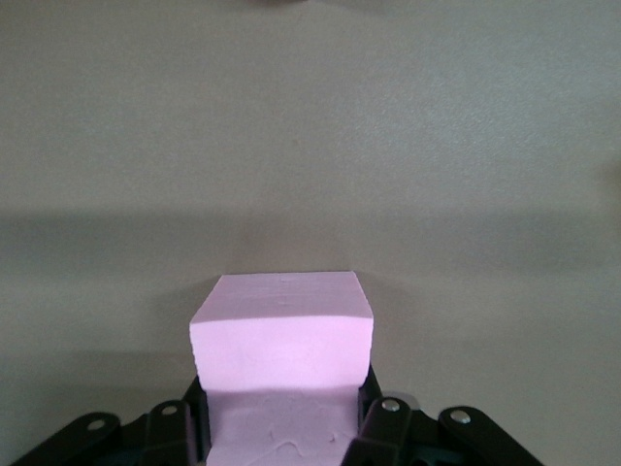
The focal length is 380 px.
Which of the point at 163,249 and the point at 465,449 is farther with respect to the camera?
the point at 163,249

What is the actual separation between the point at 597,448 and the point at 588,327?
69 mm

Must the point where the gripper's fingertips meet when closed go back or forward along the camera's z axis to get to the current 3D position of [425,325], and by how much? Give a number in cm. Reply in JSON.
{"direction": "forward", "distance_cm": 2.4}

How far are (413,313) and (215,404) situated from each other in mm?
105

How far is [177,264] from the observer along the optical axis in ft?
0.584

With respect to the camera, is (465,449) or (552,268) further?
(552,268)

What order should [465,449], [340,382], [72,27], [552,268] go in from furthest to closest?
[552,268] > [72,27] > [340,382] > [465,449]

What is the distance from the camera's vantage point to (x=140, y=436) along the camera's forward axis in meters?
0.108

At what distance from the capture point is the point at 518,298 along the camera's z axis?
189 mm

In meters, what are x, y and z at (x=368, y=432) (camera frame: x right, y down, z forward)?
(0.015, 0.052, 0.099)

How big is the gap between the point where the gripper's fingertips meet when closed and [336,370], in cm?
4.8

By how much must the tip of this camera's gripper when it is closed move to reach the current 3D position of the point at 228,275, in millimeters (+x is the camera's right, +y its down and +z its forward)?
(-29, -40, 16)

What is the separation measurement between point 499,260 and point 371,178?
0.252 feet

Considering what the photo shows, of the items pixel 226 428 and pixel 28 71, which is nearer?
pixel 226 428

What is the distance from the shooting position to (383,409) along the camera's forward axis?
0.112 m

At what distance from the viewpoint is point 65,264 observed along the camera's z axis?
0.576 ft

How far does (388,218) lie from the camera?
178 mm

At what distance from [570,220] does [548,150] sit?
37mm

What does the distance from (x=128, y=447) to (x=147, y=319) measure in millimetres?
85

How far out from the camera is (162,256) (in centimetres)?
17.7

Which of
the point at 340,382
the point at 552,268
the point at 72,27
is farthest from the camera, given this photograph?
the point at 552,268

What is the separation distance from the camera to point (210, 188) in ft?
0.570

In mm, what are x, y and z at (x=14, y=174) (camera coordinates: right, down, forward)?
(-135, -27, 168)

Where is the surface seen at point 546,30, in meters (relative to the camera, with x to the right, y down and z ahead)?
(0.108, -0.094, 0.172)

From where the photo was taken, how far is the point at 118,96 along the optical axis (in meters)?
0.166

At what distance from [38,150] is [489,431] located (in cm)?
20.5

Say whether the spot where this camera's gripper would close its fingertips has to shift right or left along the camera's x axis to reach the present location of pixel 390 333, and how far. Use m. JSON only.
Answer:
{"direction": "right", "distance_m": 0.050}
